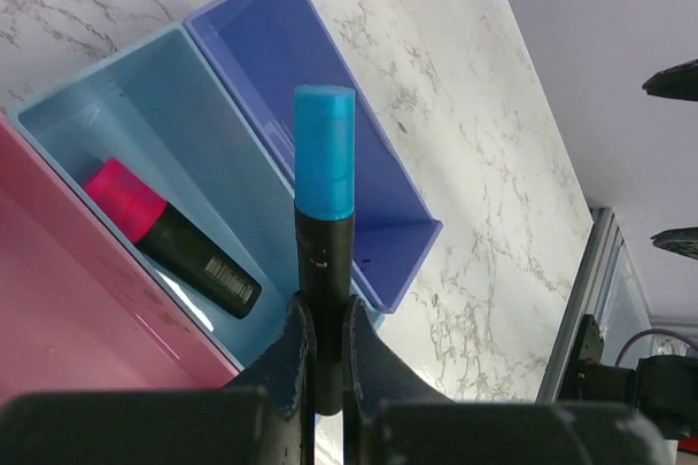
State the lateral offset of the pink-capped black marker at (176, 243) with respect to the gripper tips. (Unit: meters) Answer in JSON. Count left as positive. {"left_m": 0.08}
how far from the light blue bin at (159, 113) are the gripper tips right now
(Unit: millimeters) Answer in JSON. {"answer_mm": 140}
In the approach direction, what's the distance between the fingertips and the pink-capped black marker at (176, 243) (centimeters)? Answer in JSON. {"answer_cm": 6}
